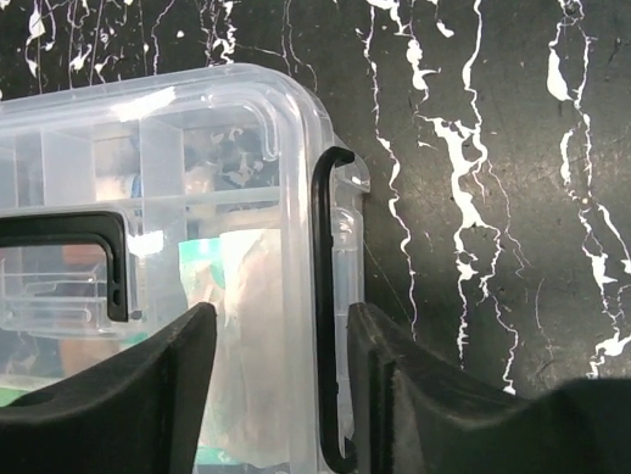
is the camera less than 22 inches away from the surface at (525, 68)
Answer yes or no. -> yes
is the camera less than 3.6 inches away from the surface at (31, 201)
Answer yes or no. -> no
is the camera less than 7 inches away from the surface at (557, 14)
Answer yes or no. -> no
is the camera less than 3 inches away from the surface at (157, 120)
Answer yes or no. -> no
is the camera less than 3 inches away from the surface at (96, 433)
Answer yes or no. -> yes
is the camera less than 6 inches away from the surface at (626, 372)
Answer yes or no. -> no
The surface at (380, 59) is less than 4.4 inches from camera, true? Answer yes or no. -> no
